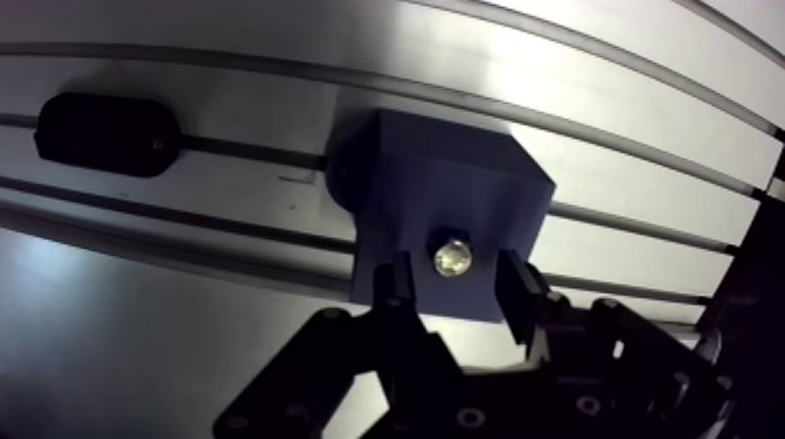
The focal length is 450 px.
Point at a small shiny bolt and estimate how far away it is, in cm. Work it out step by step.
Position in the image: (453, 253)
Edge pixels: (439, 273), (467, 245)
Apparent span = √((467 - 439)² + (273 - 245)²) = 40 px
Real span ≈ 1.6 cm
Distance from the camera = focal length · real span / apparent span = 450 · 1.6 / 40 = 18.0 cm
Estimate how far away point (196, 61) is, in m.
0.222
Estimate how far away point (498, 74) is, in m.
0.220
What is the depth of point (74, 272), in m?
0.269
